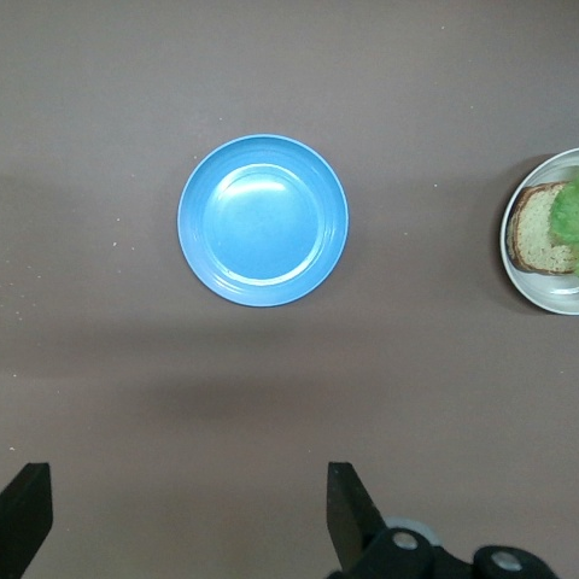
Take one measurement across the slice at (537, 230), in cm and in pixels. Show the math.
Actual span ≈ 10.6 cm
Edge pixels: (531, 187), (545, 274)
Span in pixels = √((545 - 531)² + (274 - 187)²) = 88 px
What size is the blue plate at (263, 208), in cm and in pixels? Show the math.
Actual span ≈ 20.0 cm
Edge pixels: (263, 135), (263, 305)
Span in pixels = 305 - 135 = 170 px
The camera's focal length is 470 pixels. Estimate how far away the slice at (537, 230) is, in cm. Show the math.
Distance from the camera = focal length × actual span / span in pixels = 470 × 10.6 / 88 = 56.6 cm
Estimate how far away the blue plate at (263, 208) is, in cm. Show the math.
Distance from the camera = focal length × actual span / span in pixels = 470 × 20.0 / 170 = 55.3 cm
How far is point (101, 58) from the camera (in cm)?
54.0
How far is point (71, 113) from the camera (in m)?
0.550
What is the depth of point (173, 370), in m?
0.600
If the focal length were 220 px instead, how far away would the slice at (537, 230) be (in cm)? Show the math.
Distance from the camera = focal length × actual span / span in pixels = 220 × 10.6 / 88 = 26.5 cm
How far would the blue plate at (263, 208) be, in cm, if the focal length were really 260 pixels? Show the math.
Distance from the camera = focal length × actual span / span in pixels = 260 × 20.0 / 170 = 30.6 cm
